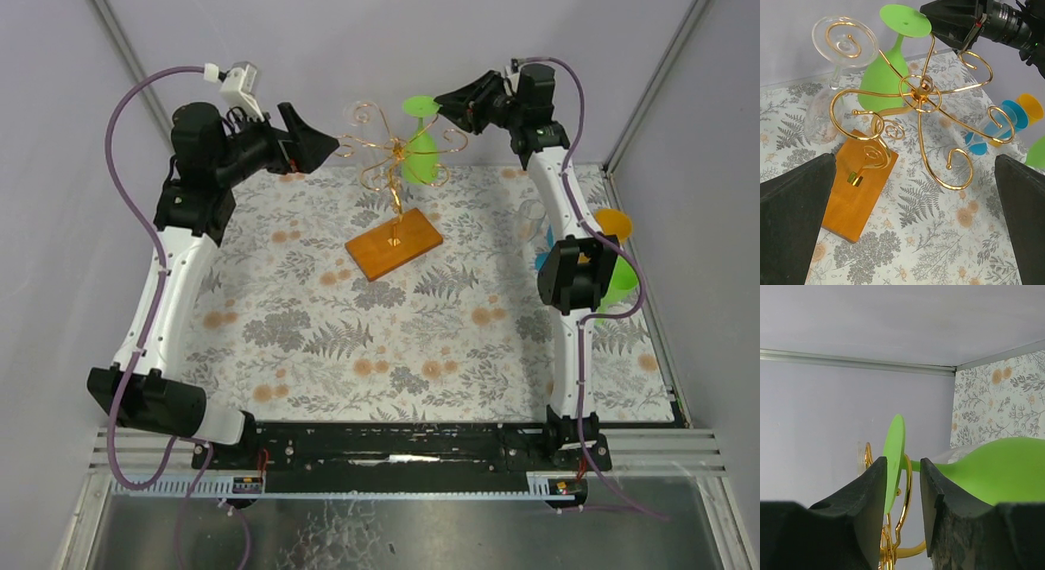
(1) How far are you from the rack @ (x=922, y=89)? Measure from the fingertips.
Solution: Close to 6.8 inches.
